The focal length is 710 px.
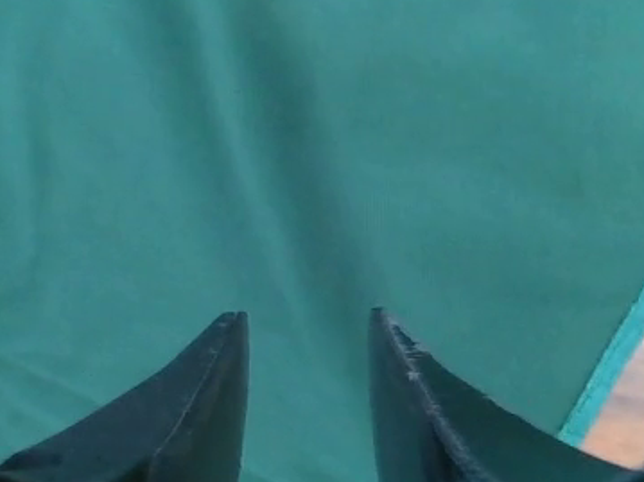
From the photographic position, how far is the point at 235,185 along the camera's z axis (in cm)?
22.7

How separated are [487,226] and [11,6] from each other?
0.164 meters

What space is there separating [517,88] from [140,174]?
0.122m

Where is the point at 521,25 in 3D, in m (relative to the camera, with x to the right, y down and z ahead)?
(0.053, -0.057, 0.188)

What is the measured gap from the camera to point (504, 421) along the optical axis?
8.9 cm

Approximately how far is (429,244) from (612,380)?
0.238 feet

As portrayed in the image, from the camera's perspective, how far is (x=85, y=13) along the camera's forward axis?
0.216m

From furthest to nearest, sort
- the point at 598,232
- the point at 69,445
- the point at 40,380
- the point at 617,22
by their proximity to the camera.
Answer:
the point at 40,380
the point at 598,232
the point at 617,22
the point at 69,445

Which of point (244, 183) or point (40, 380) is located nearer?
point (244, 183)

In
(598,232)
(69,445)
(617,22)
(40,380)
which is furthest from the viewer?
(40,380)

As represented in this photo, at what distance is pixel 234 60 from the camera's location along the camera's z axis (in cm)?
21.1

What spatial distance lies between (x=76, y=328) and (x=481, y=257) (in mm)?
153

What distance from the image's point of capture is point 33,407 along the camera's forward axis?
289 millimetres

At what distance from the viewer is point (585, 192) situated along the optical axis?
0.201 metres

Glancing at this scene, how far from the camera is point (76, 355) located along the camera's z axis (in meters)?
0.272

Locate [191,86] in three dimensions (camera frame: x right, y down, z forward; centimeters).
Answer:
(-4.0, -4.8, 21.7)

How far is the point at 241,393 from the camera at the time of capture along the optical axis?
13.1 cm

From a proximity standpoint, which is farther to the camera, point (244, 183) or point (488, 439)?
point (244, 183)

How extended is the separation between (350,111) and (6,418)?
0.662ft

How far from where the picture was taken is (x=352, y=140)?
0.212 metres

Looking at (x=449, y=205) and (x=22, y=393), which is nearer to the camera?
(x=449, y=205)

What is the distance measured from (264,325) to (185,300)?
0.030m

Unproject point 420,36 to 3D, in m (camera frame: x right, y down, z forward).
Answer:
(0.027, -0.056, 0.195)
